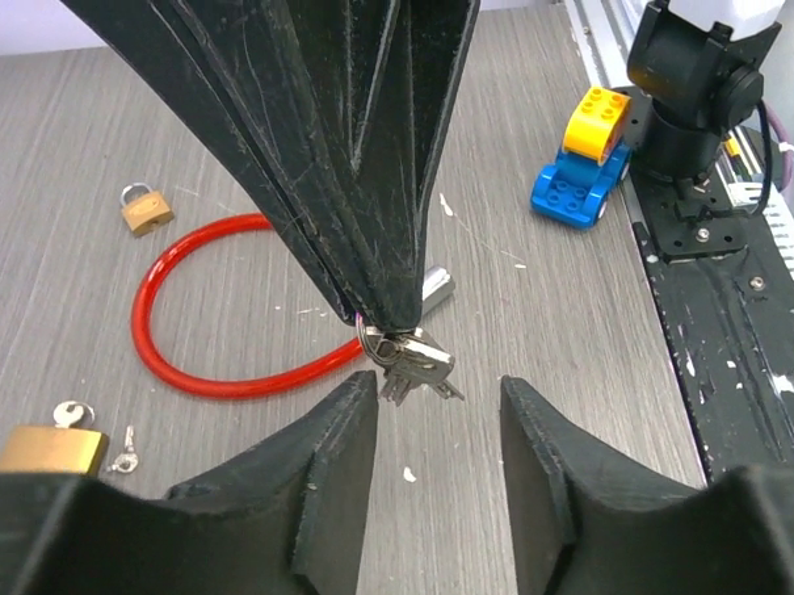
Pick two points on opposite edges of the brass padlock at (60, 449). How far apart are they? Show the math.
Actual size ≈ 6.8 cm
Edges: (3, 448), (104, 451)
Size in the image = √((104 − 3)² + (451 − 448)²) = 101 px
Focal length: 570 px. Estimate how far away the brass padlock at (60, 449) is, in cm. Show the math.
Distance from the camera = focal length × actual size ÷ size in the image = 570 × 6.8 ÷ 101 = 38.4 cm
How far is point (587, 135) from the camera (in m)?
0.428
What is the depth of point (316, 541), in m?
0.080
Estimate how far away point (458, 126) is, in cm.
53.9
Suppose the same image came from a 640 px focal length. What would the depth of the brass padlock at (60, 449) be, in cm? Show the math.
Distance from the camera = focal length × actual size ÷ size in the image = 640 × 6.8 ÷ 101 = 43.1 cm
